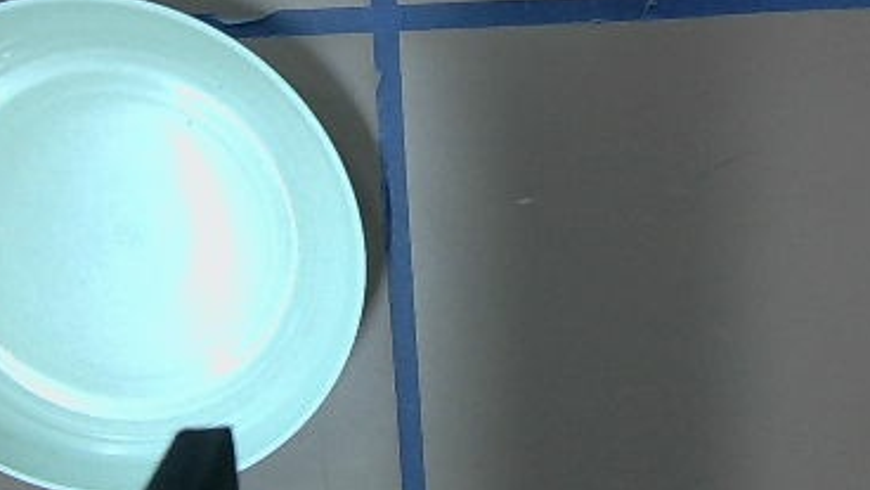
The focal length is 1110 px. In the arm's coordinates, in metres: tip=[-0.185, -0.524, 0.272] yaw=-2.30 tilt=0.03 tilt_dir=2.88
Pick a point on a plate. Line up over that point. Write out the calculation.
Plate: at (102, 230)
Going straight down, the gripper lands at: (524, 126)
Gap right in the picture ≈ -0.164 m
Gap up in the picture ≈ -0.038 m
Picture right, in the arm's axes = (cos(yaw), sin(yaw)) = (cos(-2.30), sin(-2.30)) = (-0.666, -0.746)
Picture up, in the arm's axes = (-sin(yaw), cos(yaw)) = (0.746, -0.666)
Move = gap right × picture right + gap up × picture up = -0.164 × (-0.666, -0.746) + (-0.038) × (0.746, -0.666) = (0.081, 0.148) m
New position = tip + move = (-0.185, -0.524) + (0.081, 0.148) = (-0.104, -0.376) m
Length of the move = √(0.081² + 0.148²) = 0.169 m
Lined up to begin with (within 0.02 m)? 0.169 ≥ 0.02, so no
